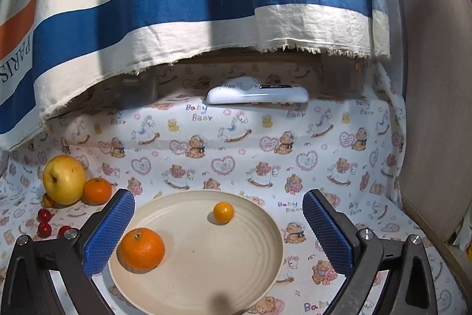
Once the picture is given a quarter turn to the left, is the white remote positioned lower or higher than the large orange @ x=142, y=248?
Higher.
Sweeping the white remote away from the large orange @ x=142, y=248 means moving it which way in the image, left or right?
Right.
